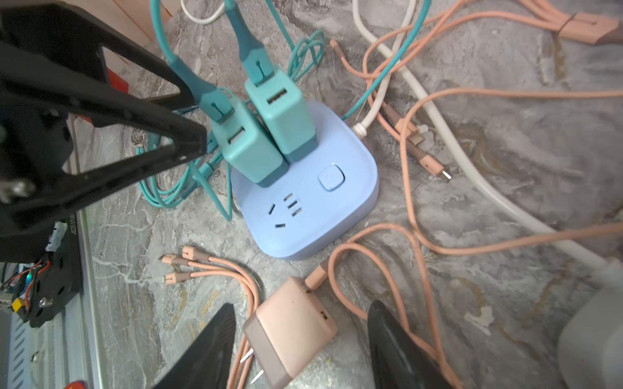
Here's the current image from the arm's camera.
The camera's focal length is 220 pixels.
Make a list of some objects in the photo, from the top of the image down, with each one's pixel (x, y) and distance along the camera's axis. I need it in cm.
- teal charging cable: [253, 56], 11.6 cm
- teal charger: [282, 107], 11.7 cm
- white power cord: [360, 128], 16.0 cm
- teal charger: [243, 142], 12.2 cm
- blue power strip: [322, 195], 14.3 cm

